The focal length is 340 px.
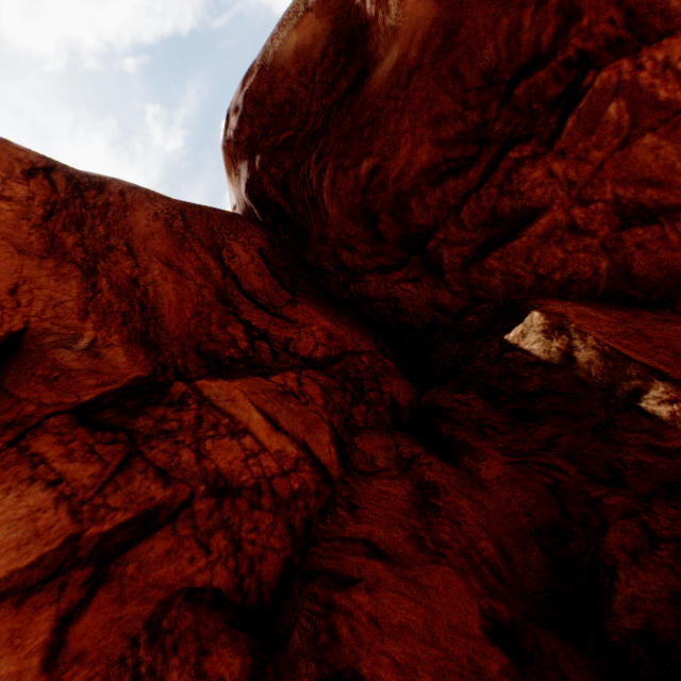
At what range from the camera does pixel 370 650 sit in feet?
9.89

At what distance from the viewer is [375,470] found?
620 cm

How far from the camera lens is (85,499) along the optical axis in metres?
4.12

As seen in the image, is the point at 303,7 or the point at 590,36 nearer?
the point at 590,36

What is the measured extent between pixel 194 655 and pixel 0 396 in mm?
4630

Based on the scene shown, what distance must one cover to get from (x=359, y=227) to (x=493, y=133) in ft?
12.7

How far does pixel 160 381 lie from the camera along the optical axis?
19.0ft

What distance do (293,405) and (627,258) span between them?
7410 mm

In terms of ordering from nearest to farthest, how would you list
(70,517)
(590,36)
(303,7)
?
(70,517) < (590,36) < (303,7)

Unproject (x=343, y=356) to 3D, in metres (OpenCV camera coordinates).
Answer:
(0.07, 0.43, 8.97)

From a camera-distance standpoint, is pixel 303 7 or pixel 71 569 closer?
pixel 71 569

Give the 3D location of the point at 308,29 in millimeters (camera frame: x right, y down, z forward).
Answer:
(-905, -8684, 9500)

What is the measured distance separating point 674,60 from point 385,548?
8.33 m

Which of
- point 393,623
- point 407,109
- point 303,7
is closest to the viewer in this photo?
point 393,623

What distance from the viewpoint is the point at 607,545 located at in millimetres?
4020

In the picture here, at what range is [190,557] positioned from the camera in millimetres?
4051

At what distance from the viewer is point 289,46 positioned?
9.88m

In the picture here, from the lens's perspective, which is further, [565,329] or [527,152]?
[527,152]

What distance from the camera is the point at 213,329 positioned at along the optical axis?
7434mm

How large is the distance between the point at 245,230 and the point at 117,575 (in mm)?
9345

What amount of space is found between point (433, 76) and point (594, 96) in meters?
3.19

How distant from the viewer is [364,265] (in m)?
10.2

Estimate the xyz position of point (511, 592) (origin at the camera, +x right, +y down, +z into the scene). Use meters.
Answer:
(2.04, 3.00, 4.06)
